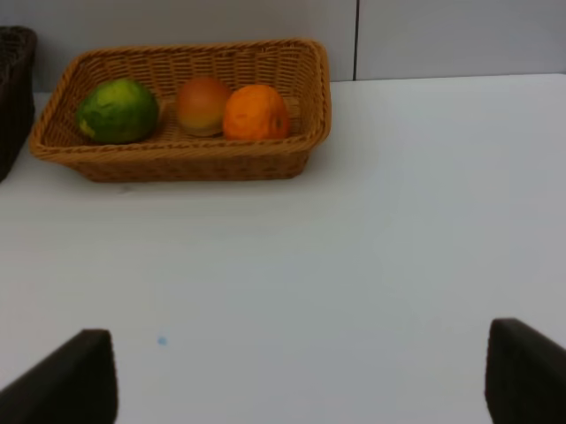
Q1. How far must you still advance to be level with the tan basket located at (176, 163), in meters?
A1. Approx. 0.423 m.

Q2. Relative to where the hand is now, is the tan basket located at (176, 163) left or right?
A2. From what I can see, left.

